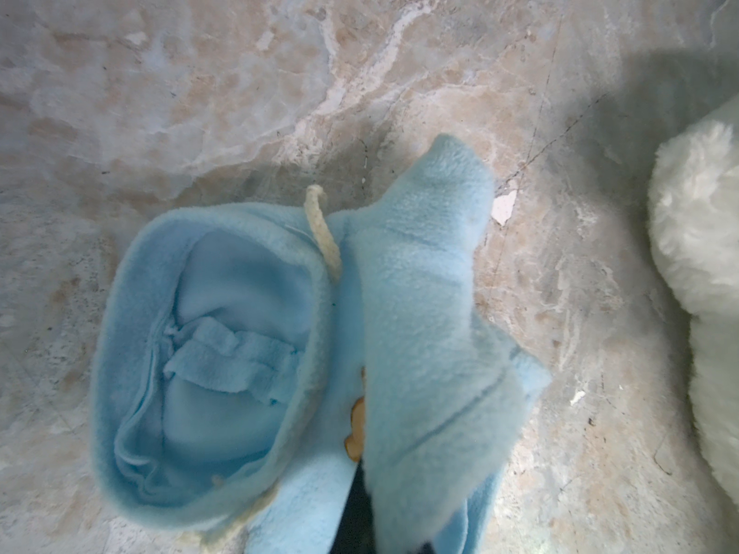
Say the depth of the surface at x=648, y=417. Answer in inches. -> 7.3 in.
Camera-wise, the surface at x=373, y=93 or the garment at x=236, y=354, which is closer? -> The garment at x=236, y=354.
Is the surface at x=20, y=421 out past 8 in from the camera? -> No.
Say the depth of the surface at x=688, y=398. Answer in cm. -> 19.3 cm.
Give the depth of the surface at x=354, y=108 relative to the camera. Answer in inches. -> 6.3 in.
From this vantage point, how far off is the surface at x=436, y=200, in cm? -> 10.1 cm.
